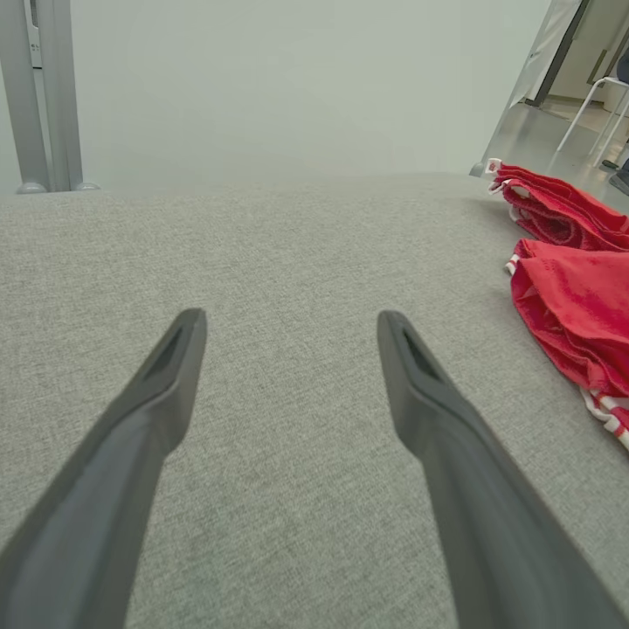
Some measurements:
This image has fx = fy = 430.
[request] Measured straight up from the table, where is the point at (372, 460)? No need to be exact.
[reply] ~0.00 m.
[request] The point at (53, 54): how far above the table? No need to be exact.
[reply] ~0.03 m.
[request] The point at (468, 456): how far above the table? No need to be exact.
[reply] ~0.09 m.
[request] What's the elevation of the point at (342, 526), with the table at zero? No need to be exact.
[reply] ~0.00 m.
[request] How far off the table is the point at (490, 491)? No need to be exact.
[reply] ~0.09 m.
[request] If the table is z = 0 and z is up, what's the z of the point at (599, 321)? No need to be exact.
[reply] ~0.02 m.
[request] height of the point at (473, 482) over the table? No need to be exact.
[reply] ~0.09 m.
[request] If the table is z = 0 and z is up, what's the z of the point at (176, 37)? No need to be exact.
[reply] ~0.06 m.
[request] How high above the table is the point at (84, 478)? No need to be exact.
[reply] ~0.08 m.
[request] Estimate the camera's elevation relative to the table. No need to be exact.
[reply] ~0.15 m.
